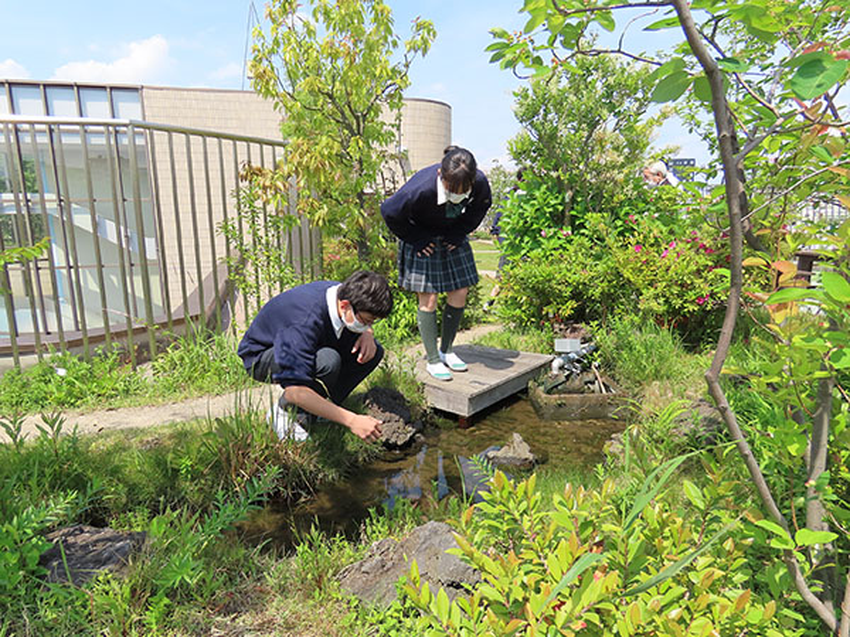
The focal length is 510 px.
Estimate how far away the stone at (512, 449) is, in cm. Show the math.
Endpoints: (493, 465), (526, 441)
Actual span ≈ 22.9 cm
Span in pixels = √((526 − 493)² + (465 − 441)²) = 41 px
Depth = focal length × actual span ÷ span in pixels = 510 × 22.9 ÷ 41 = 284.9 cm
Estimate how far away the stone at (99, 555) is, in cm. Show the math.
Endpoints: (47, 538), (142, 547)
Actual span ≈ 32.0 cm
Span in pixels = √((142 − 47)² + (547 − 538)²) = 95 px
Depth = focal length × actual span ÷ span in pixels = 510 × 32.0 ÷ 95 = 171.8 cm
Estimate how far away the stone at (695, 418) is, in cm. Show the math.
Endpoints: (710, 402), (678, 436)
Actual span ≈ 25.4 cm
Span in pixels = √((710 − 678)² + (436 − 402)²) = 47 px
Depth = focal length × actual span ÷ span in pixels = 510 × 25.4 ÷ 47 = 275.6 cm
